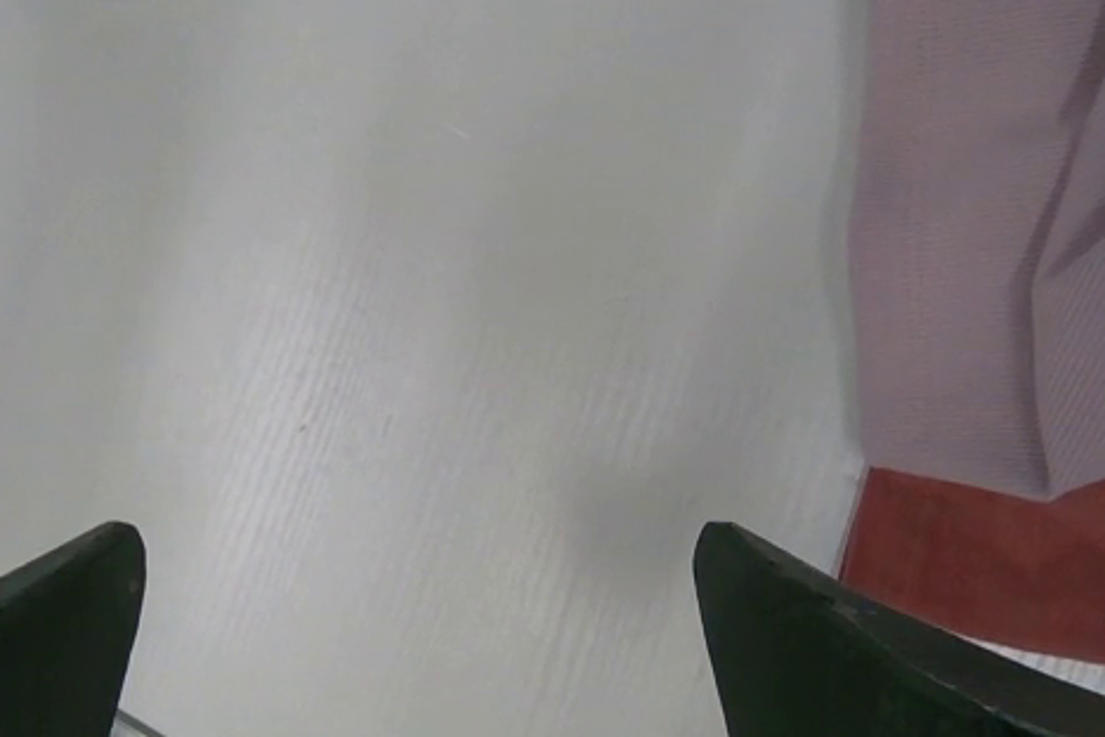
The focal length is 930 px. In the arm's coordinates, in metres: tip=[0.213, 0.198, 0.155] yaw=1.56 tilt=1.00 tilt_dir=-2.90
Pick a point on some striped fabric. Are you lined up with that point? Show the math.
Striped fabric: at (1025, 187)
Where the gripper would land if lowered straight down: (597, 513)
Error right in the picture ≈ 0.111 m
Error up in the picture ≈ 0.079 m
Picture right, in the arm's axes = (cos(yaw), sin(yaw)) = (cos(1.56), sin(1.56)) = (0.011, 1.000)
Picture up, in the arm's axes = (-sin(yaw), cos(yaw)) = (-1.000, 0.011)
Move = error right × picture right + error up × picture up = 0.111 × (0.011, 1.000) + 0.079 × (-1.000, 0.011) = (-0.078, 0.112) m
New position = tip + move = (0.213, 0.198) + (-0.078, 0.112) = (0.135, 0.310) m
Distance to move = √((-0.078)² + 0.112²) = 0.136 m
Lined up (within 0.02 m)? 0.136 ≥ 0.02, so no
